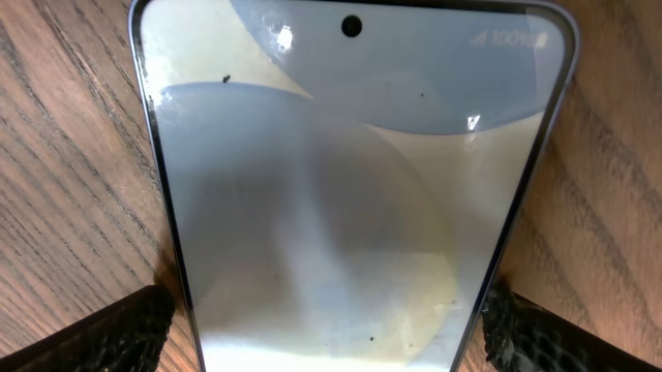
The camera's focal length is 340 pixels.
how far left-right is the phone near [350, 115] relative to the hand
In centimeters, please. Reply in plain English.
The horizontal offset in the image from the tool tip to the phone is 0.5 cm right.
Which direction, up or down in its own view, must the hand go to point right at the phone? Reply in plain English.
For the fingers to point right at the phone, the wrist-cam view says move up.
